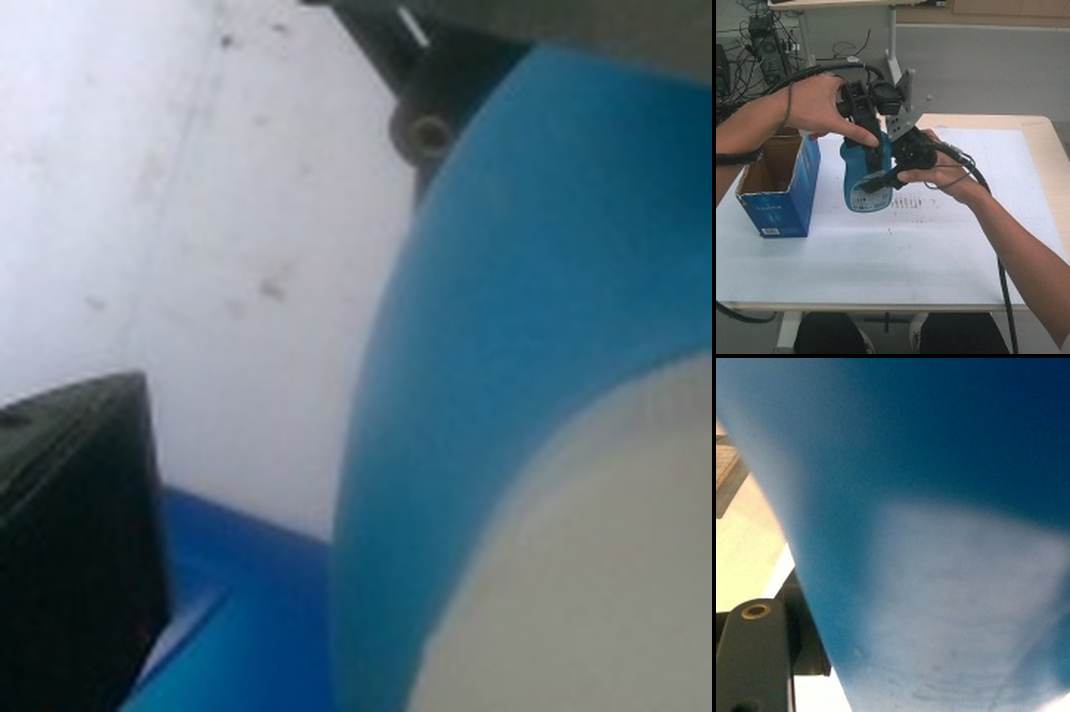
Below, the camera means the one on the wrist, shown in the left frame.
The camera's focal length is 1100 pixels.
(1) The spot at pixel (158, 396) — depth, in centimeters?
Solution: about 37.4 cm
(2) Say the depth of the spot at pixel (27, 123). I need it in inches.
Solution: about 14.2 in
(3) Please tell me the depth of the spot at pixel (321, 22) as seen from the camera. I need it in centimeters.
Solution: about 33.1 cm
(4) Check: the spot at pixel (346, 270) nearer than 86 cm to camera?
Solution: yes
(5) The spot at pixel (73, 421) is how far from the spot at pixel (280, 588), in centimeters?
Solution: about 23.8 cm
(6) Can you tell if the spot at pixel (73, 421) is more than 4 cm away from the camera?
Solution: yes
